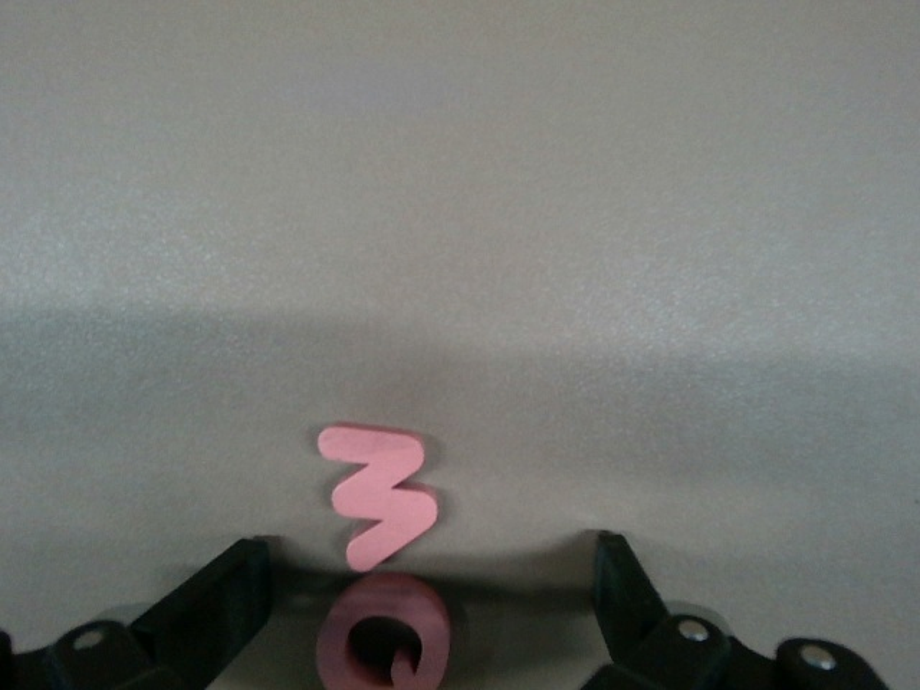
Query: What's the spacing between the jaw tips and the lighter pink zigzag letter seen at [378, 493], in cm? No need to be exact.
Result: My estimate: 4 cm.
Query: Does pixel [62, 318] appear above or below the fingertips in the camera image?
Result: Pixel [62, 318] appears above the fingertips in the camera image.
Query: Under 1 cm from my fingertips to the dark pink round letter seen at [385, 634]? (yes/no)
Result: no
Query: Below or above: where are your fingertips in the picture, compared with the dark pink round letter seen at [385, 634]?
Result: The fingertips appear above the dark pink round letter seen at [385, 634] in the picture.
